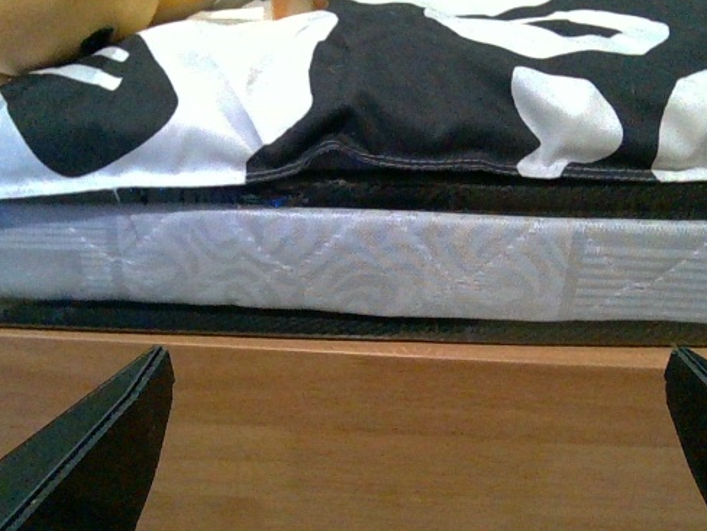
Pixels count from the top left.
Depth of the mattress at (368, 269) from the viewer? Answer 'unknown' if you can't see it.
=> about 25.8 centimeters
